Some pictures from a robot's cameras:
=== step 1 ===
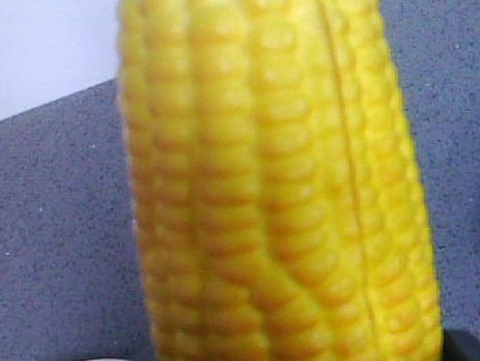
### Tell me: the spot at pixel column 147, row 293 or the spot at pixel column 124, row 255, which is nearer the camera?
spot at pixel column 147, row 293

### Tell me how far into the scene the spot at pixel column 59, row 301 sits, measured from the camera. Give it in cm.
50.3

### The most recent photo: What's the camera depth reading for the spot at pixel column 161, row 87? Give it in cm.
8.9

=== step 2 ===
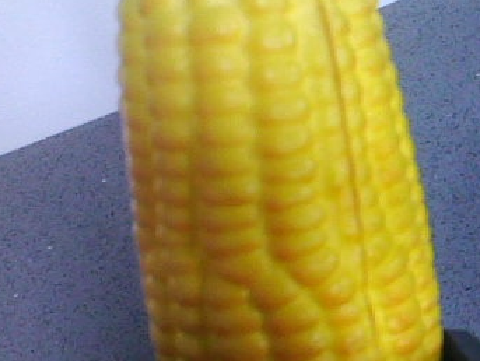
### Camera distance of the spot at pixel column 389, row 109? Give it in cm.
9.4

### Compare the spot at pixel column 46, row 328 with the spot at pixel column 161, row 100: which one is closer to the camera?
spot at pixel column 161, row 100

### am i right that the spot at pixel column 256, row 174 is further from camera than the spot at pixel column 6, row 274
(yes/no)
No.

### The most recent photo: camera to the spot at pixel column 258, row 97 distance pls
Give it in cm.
8.5

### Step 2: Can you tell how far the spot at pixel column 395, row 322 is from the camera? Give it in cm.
9.3

